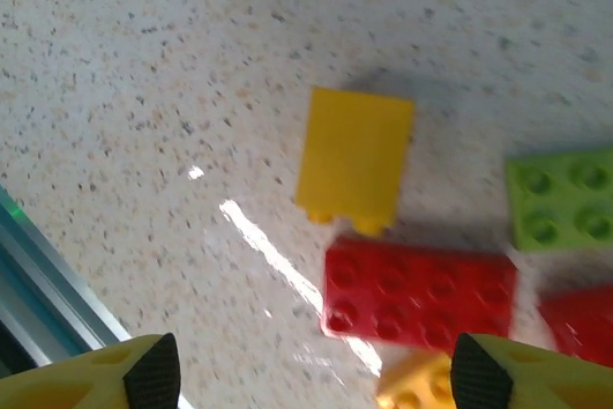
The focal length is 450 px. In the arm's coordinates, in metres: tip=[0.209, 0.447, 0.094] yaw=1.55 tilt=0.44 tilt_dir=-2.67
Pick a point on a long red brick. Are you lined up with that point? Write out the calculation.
Long red brick: pixel (417, 294)
Where the gripper would land: (353, 278)
Offset right in the picture ≈ 0.021 m
Offset up in the picture ≈ -0.004 m
Picture right, in the arm's axes = (cos(yaw), sin(yaw)) = (cos(1.55), sin(1.55)) = (0.021, 1.000)
Picture up, in the arm's axes = (-sin(yaw), cos(yaw)) = (-1.000, 0.021)
Move = offset right × picture right + offset up × picture up = 0.021 × (0.021, 1.000) + (-0.004) × (-1.000, 0.021) = (0.004, 0.021) m
Target = tip + move = (0.209, 0.447) + (0.004, 0.021) = (0.213, 0.468) m
Length of the move = √(0.004² + 0.021²) = 0.021 m
Lined up (within 0.02 m)? 0.021 ≥ 0.02, so no
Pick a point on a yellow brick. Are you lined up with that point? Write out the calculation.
Yellow brick: pixel (353, 155)
Where the gripper would land: (353, 278)
Offset right in the picture ≈ 0.001 m
Offset up in the picture ≈ 0.042 m
Picture right, in the arm's axes = (cos(yaw), sin(yaw)) = (cos(1.55), sin(1.55)) = (0.021, 1.000)
Picture up, in the arm's axes = (-sin(yaw), cos(yaw)) = (-1.000, 0.021)
Move = offset right × picture right + offset up × picture up = 0.001 × (0.021, 1.000) + 0.042 × (-1.000, 0.021) = (-0.042, 0.002) m
Target = tip + move = (0.209, 0.447) + (-0.042, 0.002) = (0.167, 0.449) m
Length of the move = √((-0.042)² + 0.002²) = 0.042 m
Lined up (within 0.02 m)? 0.042 ≥ 0.02, so no
